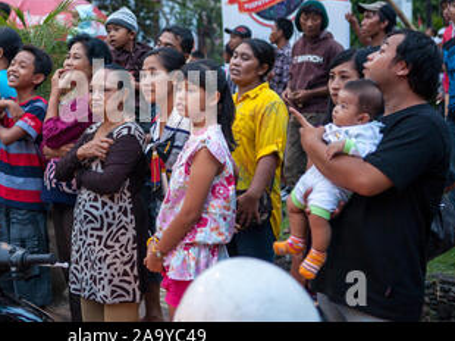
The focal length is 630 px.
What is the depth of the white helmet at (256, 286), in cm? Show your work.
Endpoints: (173, 316), (320, 316)
Real size ≈ 38.9 cm
Apparent size = 320 - 173 = 147 px
Distance = focal length · real size / apparent size = 630 · 38.9 / 147 = 166.7 cm
